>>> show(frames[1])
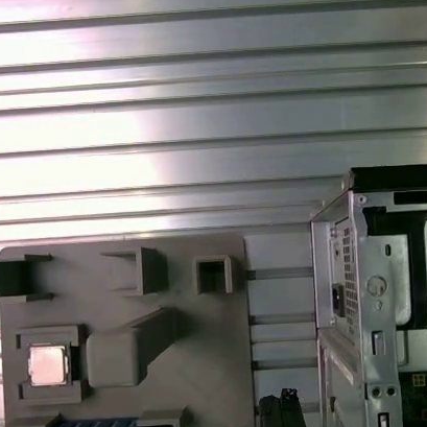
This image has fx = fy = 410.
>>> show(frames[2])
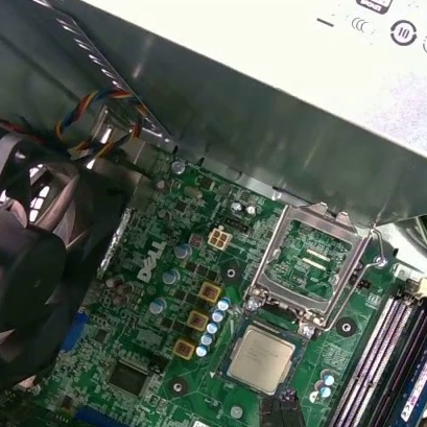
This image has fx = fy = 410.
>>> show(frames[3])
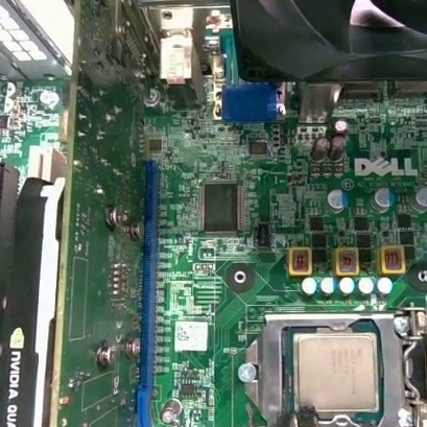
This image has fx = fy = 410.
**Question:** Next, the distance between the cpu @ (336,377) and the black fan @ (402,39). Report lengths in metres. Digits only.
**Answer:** 0.118

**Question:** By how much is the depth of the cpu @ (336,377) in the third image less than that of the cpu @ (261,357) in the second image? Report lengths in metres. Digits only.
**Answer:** 0.081

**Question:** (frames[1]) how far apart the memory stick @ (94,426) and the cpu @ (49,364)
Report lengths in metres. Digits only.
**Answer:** 0.064

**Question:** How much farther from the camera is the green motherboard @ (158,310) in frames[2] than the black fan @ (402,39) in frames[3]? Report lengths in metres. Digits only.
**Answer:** 0.120

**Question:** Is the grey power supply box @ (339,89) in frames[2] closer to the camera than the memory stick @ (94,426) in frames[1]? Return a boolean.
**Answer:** True

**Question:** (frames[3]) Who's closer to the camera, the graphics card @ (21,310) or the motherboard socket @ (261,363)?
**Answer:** graphics card

